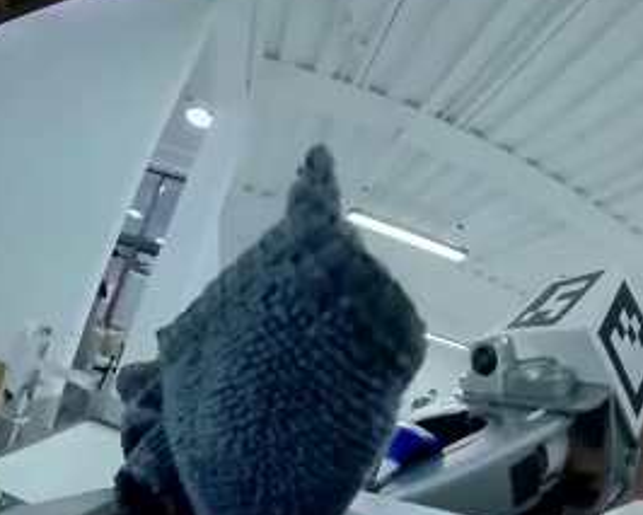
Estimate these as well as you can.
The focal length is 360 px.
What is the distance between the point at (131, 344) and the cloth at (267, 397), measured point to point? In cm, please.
About 219.6 centimeters, straight-line.
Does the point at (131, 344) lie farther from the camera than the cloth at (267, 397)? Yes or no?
yes
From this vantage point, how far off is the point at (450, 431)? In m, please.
The camera is 0.211 meters from the point at (450, 431).
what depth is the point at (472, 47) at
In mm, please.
Roughly 1890 millimeters.
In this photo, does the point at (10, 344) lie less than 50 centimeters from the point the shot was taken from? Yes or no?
no
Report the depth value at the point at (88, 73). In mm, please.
Estimated at 1312 millimeters.
